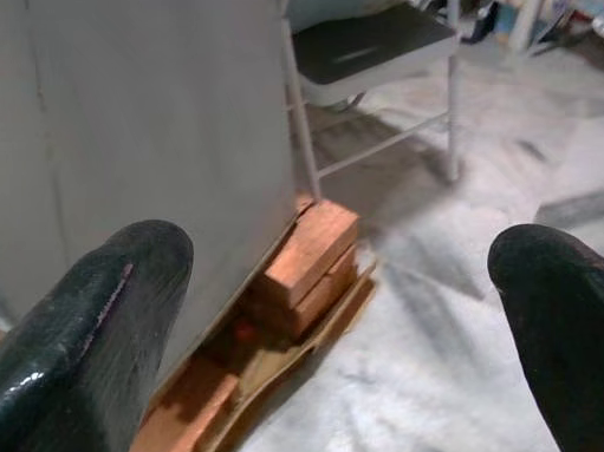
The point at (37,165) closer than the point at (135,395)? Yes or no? no
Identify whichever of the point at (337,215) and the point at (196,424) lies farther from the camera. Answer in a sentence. Seen from the camera, of the point at (337,215) and the point at (196,424) the further one is the point at (337,215).
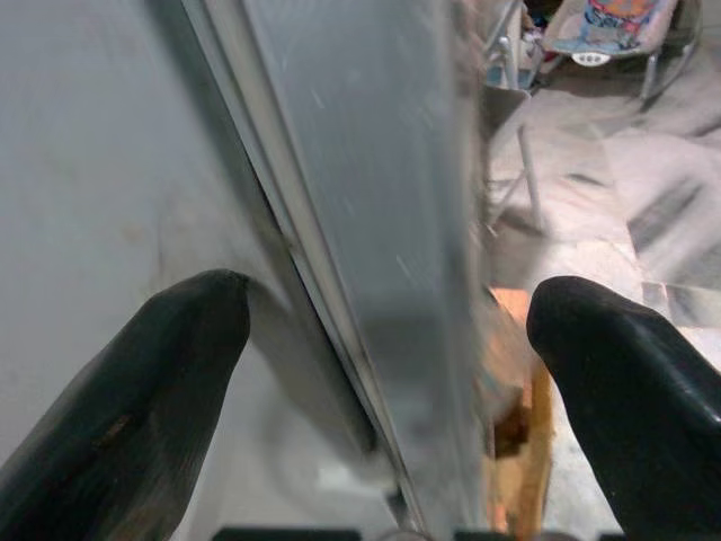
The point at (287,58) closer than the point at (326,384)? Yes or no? yes
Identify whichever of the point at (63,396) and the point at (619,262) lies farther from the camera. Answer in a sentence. Seen from the camera, of the point at (63,396) and the point at (619,262) the further one is the point at (619,262).
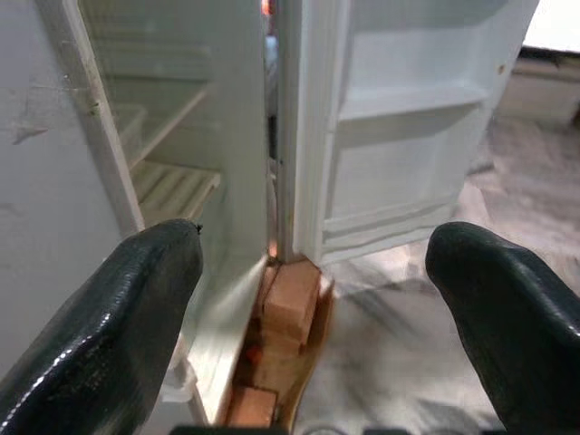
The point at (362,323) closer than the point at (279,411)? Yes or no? no
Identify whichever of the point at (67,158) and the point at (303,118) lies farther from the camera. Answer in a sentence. Seen from the camera, of the point at (67,158) and the point at (303,118) the further one is the point at (303,118).
